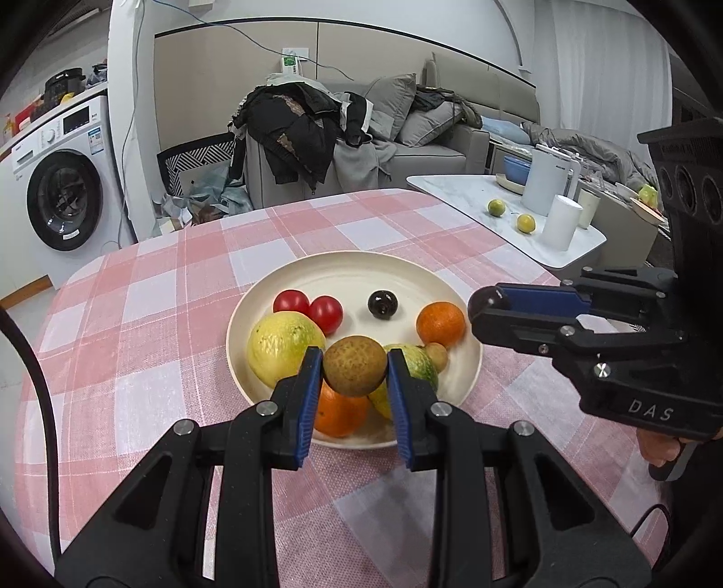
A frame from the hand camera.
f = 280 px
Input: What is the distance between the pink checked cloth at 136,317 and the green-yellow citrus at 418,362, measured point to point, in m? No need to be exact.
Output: 0.33 m
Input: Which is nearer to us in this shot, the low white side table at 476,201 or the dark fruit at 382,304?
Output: The dark fruit
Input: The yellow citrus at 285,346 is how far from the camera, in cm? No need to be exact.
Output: 18 cm
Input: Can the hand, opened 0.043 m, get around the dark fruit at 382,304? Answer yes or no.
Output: Yes
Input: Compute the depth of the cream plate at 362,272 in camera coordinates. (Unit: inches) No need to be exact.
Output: 13 in
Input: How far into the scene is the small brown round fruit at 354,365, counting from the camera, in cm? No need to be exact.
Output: 11 cm
